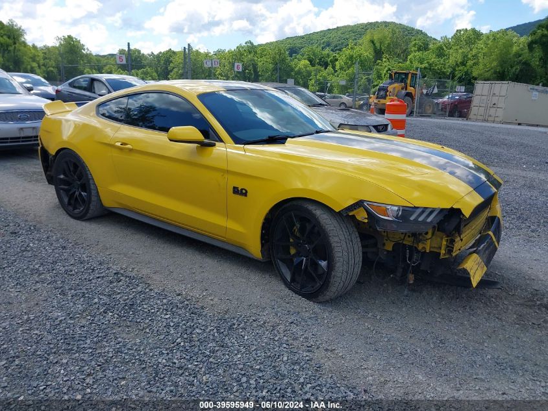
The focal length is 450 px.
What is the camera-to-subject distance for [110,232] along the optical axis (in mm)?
4643

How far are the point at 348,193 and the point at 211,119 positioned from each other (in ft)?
4.77

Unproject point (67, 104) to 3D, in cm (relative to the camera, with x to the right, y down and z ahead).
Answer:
(-261, -128, 567)

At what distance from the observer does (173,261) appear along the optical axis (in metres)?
3.96

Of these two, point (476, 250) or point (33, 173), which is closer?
point (476, 250)

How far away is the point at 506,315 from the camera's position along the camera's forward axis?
3.22m

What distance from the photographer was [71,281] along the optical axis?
11.6 feet

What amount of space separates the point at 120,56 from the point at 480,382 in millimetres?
24508

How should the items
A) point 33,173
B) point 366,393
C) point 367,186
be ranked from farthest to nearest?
point 33,173, point 367,186, point 366,393

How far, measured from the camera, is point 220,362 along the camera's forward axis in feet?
8.50

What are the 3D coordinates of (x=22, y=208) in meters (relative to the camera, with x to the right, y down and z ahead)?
(-3.01, 0.04, 5.38)

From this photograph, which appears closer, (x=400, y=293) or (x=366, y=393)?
(x=366, y=393)

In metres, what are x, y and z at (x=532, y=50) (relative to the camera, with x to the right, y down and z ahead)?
(23.55, -14.07, 40.99)

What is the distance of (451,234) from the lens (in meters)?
3.03

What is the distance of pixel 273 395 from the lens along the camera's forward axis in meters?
2.34

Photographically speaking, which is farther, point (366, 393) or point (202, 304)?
point (202, 304)

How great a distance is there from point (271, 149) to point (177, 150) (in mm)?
881

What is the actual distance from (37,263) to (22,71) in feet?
196

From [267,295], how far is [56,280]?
167 cm

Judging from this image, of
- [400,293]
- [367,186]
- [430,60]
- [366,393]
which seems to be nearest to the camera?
[366,393]

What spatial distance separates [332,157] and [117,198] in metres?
2.30

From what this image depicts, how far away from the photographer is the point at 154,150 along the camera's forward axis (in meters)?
4.03

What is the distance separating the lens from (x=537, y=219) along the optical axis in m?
5.51
